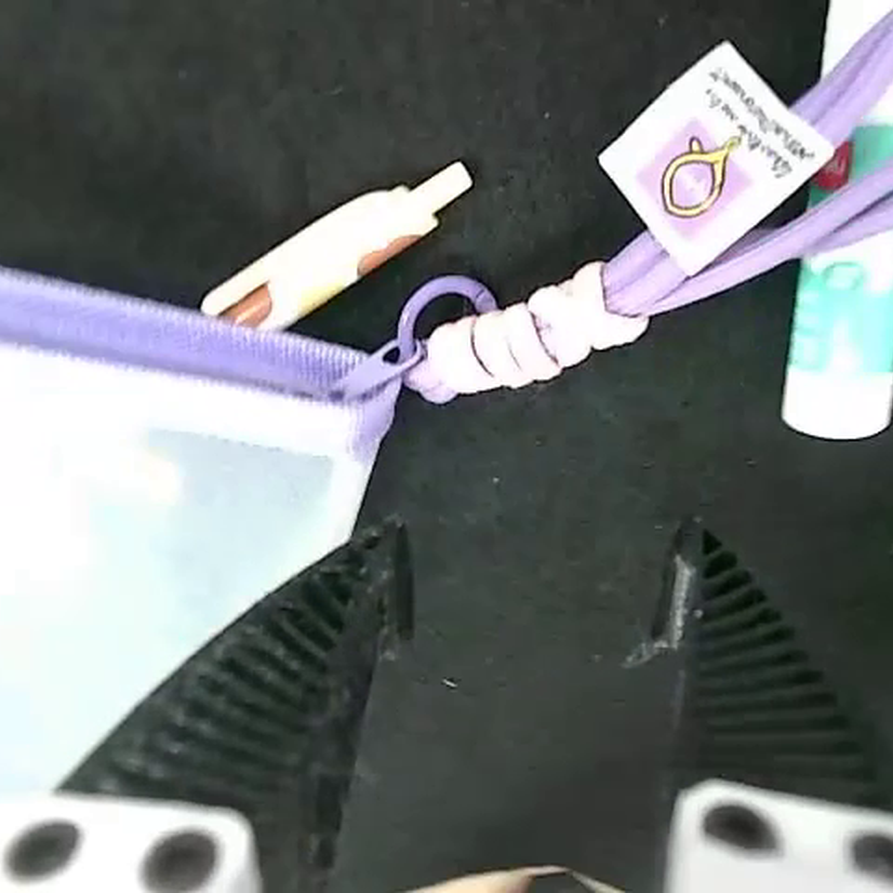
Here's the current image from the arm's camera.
Which is the more faraway one, the paper tag or the cream pen? Return JSON. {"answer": "cream pen"}
What's the depth to the green-and-white tube, in cm? Return JSON. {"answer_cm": 16.4}
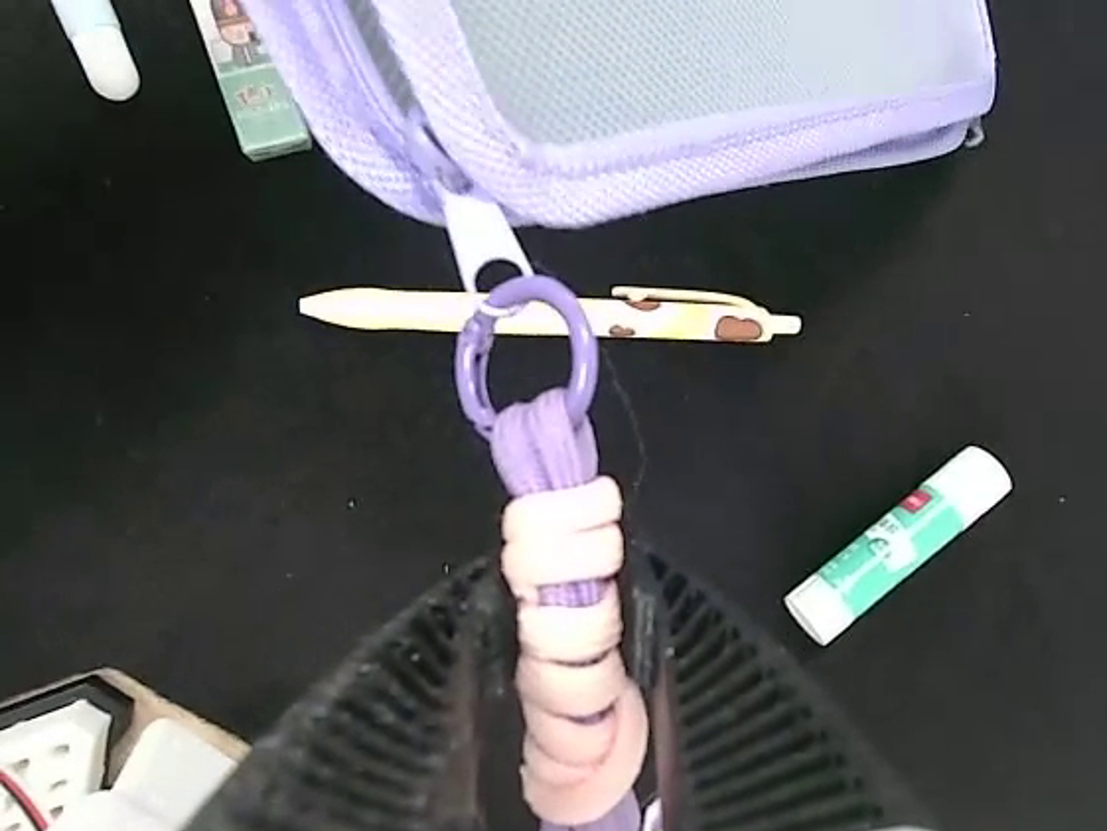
What's the depth to the glue stick, in cm? Return JSON. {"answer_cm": 30.0}
